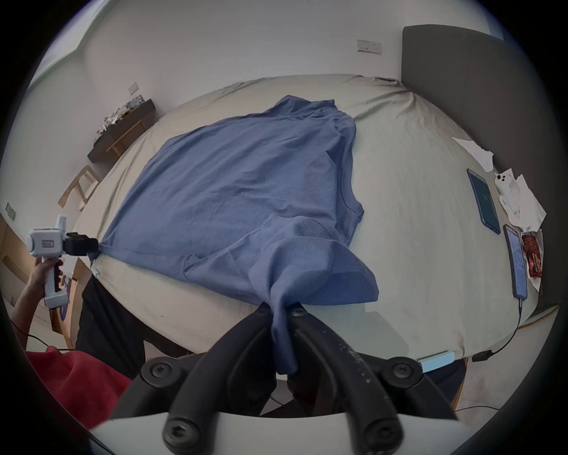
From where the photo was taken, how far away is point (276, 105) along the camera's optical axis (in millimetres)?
426

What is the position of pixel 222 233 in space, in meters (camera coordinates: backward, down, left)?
(-0.230, 0.008, 0.088)

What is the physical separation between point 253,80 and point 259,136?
1.08 metres

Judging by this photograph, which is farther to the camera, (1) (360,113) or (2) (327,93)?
(2) (327,93)

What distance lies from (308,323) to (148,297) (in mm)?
278

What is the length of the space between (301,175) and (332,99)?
1.348ft

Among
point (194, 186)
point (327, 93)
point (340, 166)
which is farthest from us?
point (327, 93)

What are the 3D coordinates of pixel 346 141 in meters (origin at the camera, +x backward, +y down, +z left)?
(-0.306, -0.181, -0.131)

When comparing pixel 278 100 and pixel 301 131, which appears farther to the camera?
pixel 278 100

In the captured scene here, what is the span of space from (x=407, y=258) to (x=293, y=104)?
0.50 meters

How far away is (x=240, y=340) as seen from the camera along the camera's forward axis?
62 millimetres

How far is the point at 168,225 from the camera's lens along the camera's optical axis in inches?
10.33

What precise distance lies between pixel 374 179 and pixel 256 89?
92.5 cm

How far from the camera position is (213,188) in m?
0.29

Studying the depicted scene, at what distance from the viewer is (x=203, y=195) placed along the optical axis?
0.29 m

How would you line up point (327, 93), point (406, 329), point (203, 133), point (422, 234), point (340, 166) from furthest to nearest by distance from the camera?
point (327, 93) → point (203, 133) → point (340, 166) → point (422, 234) → point (406, 329)

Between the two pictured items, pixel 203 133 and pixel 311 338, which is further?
pixel 203 133

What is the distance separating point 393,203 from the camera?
218 mm

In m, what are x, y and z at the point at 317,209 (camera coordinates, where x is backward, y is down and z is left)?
(-0.226, -0.025, -0.046)

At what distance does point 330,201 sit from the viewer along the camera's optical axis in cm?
23.5

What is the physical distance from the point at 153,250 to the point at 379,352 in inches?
14.60

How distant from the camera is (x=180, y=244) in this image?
0.774 feet

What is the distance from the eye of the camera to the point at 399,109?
400mm
